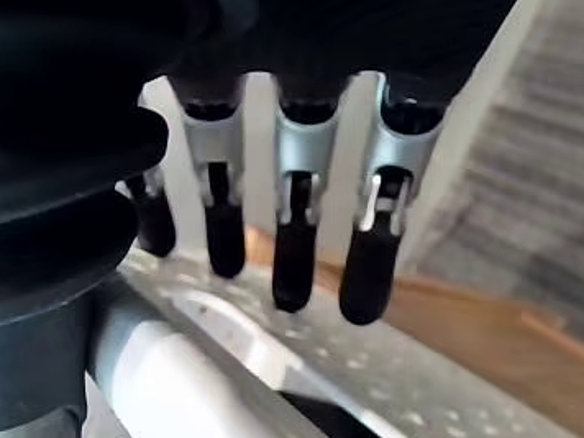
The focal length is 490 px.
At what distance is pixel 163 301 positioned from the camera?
3.14 inches

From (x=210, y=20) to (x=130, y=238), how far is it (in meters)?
0.024

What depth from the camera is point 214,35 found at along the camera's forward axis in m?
0.051

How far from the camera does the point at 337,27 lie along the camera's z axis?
55 mm

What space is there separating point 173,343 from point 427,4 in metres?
0.052

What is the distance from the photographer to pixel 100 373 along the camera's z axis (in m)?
0.070

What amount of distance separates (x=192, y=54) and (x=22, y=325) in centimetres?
3.5

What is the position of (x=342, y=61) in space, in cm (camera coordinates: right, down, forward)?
(0.6, -1.8, 6.0)

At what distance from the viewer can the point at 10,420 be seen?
0.059 metres

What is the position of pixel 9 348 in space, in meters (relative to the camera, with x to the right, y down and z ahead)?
(-0.032, 0.015, 0.055)

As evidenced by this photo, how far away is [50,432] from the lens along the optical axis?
0.208ft

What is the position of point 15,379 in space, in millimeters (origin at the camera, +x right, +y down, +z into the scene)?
(-33, 19, 57)

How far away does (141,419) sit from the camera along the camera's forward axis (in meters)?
0.063

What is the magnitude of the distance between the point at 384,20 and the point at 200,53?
20 millimetres

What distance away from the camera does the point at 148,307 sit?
0.246ft

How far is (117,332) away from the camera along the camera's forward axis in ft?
0.231
